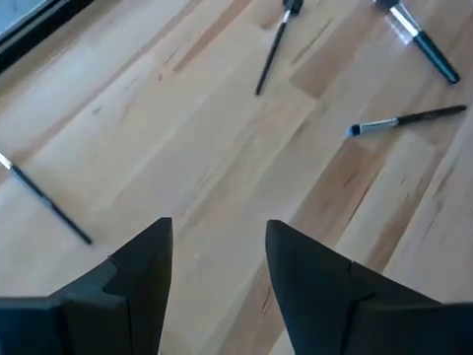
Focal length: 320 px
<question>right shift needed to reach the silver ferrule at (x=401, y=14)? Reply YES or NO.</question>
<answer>YES.</answer>
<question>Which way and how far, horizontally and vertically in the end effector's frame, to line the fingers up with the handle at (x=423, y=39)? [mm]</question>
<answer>246 to the right, 83 up</answer>
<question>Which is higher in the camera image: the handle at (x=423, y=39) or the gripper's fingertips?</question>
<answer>The handle at (x=423, y=39).</answer>
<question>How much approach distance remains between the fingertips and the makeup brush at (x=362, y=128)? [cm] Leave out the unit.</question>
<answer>22.3</answer>
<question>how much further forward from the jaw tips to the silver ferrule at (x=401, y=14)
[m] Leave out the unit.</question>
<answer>0.322</answer>
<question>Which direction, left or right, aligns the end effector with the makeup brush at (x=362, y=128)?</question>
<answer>right</answer>
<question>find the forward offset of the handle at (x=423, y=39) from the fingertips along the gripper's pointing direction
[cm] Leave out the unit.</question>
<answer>29.6</answer>
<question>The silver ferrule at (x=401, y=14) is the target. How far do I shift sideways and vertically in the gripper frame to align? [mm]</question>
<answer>231 to the right, 113 up</answer>
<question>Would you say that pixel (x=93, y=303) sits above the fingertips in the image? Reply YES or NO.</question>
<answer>NO.</answer>
